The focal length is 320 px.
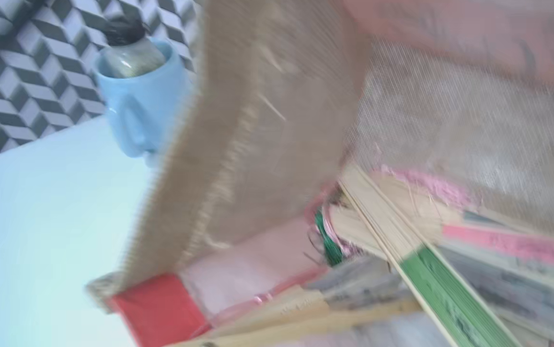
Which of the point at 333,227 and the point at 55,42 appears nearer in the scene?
the point at 333,227

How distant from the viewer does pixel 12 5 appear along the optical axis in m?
0.40

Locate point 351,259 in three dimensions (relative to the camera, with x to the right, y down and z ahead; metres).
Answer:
(0.064, 0.069, 0.266)

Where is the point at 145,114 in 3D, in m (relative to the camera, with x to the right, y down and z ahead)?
(-0.144, -0.058, 0.372)

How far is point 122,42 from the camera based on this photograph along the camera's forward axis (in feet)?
1.16

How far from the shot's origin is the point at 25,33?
0.41m

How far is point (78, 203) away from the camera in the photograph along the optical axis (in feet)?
1.22

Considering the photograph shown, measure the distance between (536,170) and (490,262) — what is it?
69 mm

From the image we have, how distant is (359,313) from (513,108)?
0.17 meters

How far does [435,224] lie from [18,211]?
426 millimetres

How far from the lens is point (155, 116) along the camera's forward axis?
0.38 m

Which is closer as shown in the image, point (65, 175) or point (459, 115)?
point (459, 115)

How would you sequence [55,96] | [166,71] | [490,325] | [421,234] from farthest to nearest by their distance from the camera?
[55,96] → [166,71] → [421,234] → [490,325]

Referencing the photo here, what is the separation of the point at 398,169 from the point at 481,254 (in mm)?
92

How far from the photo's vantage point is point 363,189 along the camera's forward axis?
0.28 m

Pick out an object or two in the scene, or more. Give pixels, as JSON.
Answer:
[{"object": "tote bag", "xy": [259, 91]}]

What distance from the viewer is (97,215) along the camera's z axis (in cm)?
35.9

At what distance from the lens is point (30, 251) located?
32.5 cm
